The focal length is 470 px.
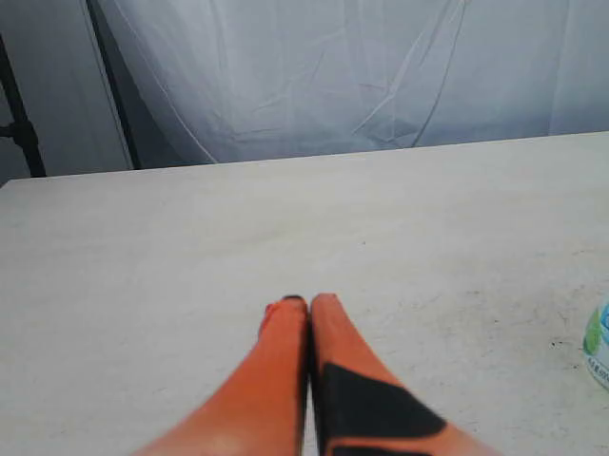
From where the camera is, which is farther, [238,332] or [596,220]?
[596,220]

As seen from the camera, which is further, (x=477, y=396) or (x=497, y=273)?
(x=497, y=273)

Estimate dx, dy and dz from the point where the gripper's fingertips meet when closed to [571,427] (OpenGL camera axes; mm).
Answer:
(166, -106, -175)

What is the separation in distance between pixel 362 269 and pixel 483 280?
110 mm

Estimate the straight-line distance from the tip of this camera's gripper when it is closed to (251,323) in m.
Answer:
0.291

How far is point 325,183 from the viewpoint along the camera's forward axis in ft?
2.044

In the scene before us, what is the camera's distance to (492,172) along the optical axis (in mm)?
613

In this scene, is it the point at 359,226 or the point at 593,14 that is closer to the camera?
the point at 359,226

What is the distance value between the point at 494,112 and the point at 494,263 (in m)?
0.377

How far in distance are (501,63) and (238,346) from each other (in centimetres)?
58.0

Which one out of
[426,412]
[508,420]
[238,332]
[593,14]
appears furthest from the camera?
[593,14]

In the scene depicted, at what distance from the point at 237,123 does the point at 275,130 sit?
0.061m

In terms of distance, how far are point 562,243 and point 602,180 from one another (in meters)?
0.165

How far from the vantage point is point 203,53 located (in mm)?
691

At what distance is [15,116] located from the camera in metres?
0.725

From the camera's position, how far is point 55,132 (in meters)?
0.941

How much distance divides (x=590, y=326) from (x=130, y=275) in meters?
0.401

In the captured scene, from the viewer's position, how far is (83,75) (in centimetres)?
93.9

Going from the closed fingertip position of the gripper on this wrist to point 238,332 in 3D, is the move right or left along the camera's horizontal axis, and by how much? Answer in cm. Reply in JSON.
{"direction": "left", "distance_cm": 5.5}

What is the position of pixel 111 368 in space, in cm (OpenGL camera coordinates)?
(-14.8, -12.6, -36.7)

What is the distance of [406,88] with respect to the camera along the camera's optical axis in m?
0.720

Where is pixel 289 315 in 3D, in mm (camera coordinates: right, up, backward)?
(-3, -24, -102)

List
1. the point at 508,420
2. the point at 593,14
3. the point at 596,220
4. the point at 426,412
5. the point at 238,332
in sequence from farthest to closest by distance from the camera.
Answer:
1. the point at 593,14
2. the point at 596,220
3. the point at 238,332
4. the point at 508,420
5. the point at 426,412

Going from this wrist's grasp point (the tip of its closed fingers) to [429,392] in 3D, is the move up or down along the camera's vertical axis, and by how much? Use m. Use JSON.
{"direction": "down", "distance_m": 0.096}

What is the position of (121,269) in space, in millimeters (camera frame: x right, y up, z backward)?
(-187, -64, -485)

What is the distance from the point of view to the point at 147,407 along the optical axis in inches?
13.13

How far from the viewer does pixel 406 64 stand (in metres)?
0.704
